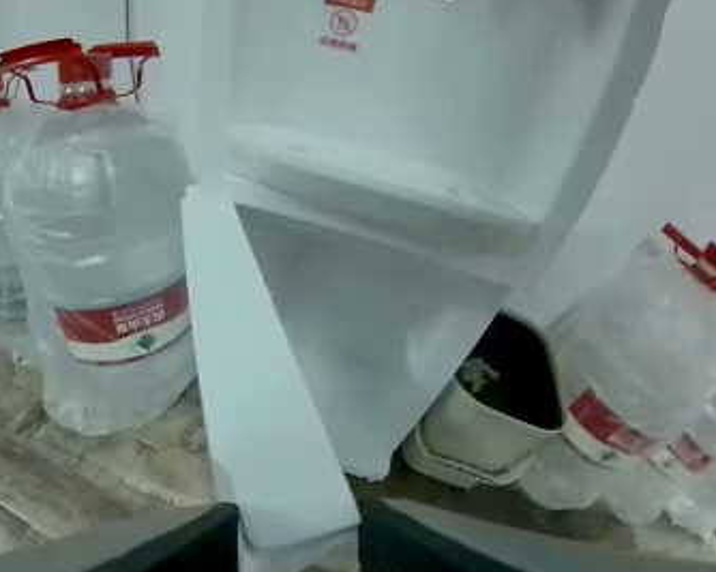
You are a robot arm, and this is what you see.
What's the z-distance of the cabinet door from the camera? Give it in mm. It may not be in the frame, in which case answer 'N/A'. 113
From this vantage point, how far off is the spot at pixel column 264, row 163? Give it in mm. 222
